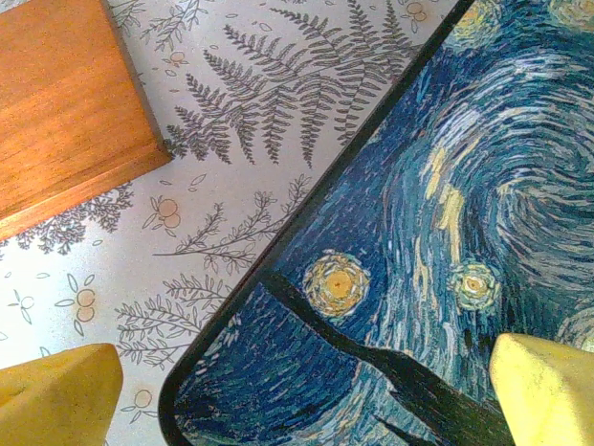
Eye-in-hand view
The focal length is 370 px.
Q: What's the distance to the tablecloth at (229, 136) from the camera position? [cm] Leave out the unit.
A: 20
Q: Is the distance from the camera to point (189, 73) smaller than the distance from the camera to point (138, 401)?
A: Nope.
Q: Point (46, 228) closer than 30 centimetres to the lens?
A: Yep.
Q: How far does the camera sit from point (123, 289)? [cm] Leave out the unit.
A: 19
